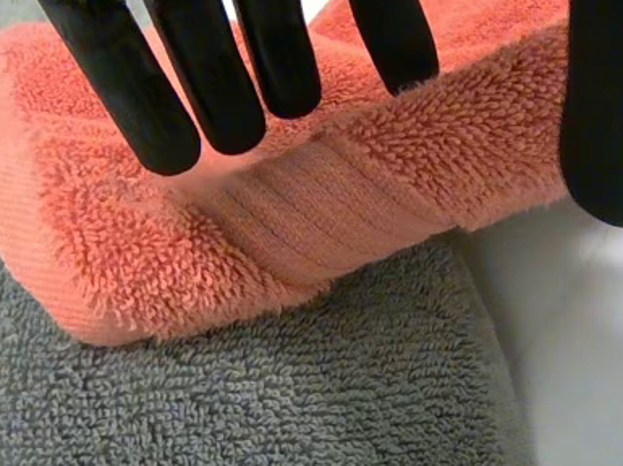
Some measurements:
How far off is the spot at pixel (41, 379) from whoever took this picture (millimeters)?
155 mm
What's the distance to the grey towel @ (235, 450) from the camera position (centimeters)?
14.2 cm
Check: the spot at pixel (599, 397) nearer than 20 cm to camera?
yes
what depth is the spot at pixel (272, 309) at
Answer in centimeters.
14.8 cm
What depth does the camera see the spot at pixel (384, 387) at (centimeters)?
14.7 cm
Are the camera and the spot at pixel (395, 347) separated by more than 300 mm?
no
